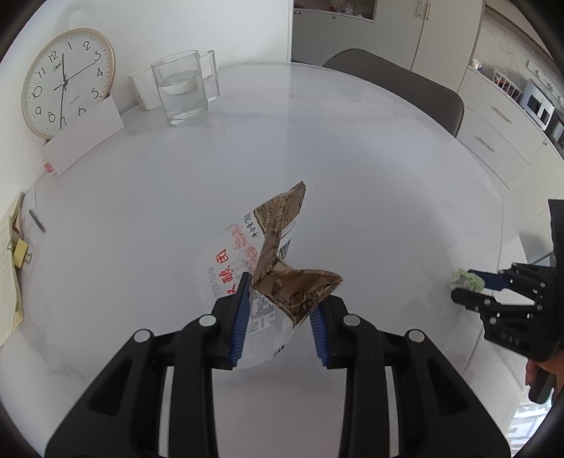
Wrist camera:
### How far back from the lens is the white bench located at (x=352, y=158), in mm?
277 mm

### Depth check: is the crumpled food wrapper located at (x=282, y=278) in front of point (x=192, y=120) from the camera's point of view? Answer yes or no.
yes

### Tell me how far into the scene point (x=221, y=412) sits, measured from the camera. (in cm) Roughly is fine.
12 cm

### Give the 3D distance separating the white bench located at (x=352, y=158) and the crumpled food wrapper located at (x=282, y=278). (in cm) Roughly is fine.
24 cm

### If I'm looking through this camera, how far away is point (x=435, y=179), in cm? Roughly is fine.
27 cm

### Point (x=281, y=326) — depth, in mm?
100 mm

